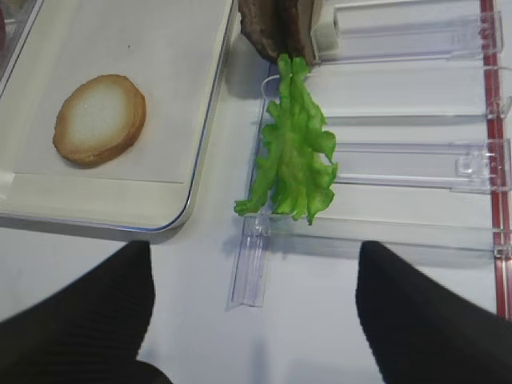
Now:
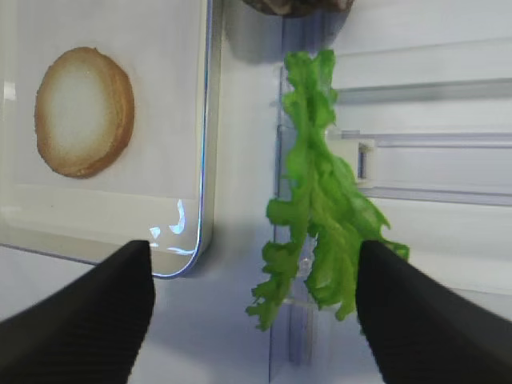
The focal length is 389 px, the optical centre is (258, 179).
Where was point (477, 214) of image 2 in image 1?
[381, 192]
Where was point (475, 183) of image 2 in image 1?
[380, 173]
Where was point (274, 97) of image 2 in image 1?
[256, 118]
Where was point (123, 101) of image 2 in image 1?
[140, 110]
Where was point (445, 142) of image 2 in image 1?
[363, 149]
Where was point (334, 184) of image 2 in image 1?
[304, 115]
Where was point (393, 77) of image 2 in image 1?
[333, 111]
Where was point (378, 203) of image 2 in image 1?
hidden
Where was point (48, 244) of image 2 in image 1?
[38, 217]
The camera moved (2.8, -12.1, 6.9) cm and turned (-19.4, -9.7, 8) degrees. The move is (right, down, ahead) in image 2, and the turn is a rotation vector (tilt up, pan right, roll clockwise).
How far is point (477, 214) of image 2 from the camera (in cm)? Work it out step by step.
In image 1: (381, 192)
Lens distortion: small
Without the rotation = (381, 192) rotated by (19.4, 9.7, -8) degrees = (459, 27)
Disparity in y = 27 - 214 = -187 px
Pixels from centre = 27 - 179 = -152 px
Depth = (focal length * move down - pixels from centre * move ahead) / disparity = (389 * (-12.1) - (-152) * 6.9) / (-187) = (-4706.9 - (-1048.8)) / (-187) = -3658.1 / (-187) = 19.6 cm
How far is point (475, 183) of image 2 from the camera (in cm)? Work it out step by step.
In image 1: (380, 173)
Lens distortion: small
Without the rotation = (380, 173) rotated by (19.4, 9.7, -8) degrees = (458, 4)
Disparity in y = 4 - 183 = -179 px
Pixels from centre = 4 - 179 = -175 px
Depth = (focal length * move down - pixels from centre * move ahead) / disparity = (389 * (-12.1) - (-175) * 6.9) / (-179) = (-4706.9 - (-1207.5)) / (-179) = -3499.4 / (-179) = 19.5 cm
